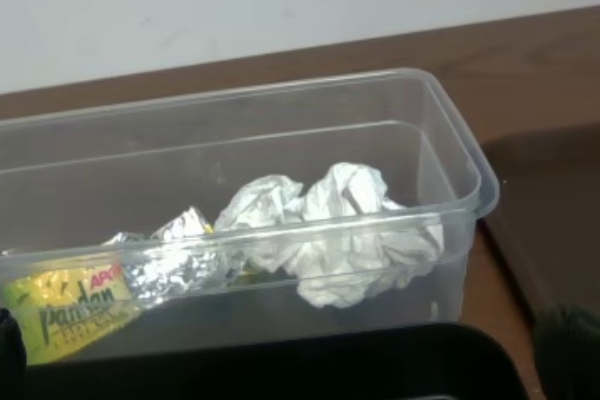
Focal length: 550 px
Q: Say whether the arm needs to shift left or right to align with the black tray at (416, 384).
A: Right, as far as I can tell.
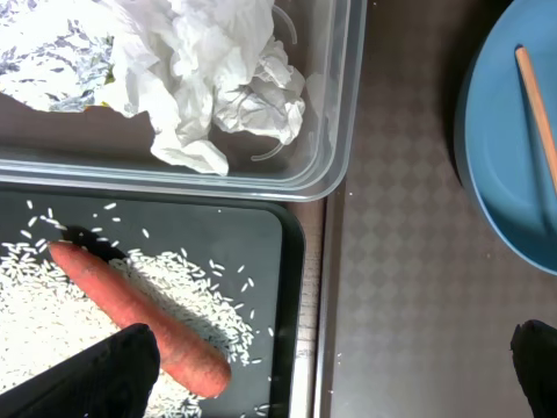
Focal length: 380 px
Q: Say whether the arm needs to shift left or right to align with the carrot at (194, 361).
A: Left, as far as I can tell.
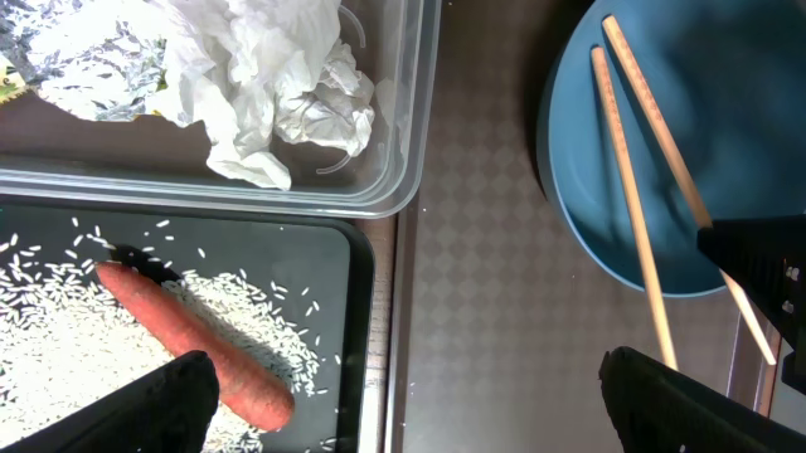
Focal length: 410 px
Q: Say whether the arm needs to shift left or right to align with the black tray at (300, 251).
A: Left, as far as I can tell.
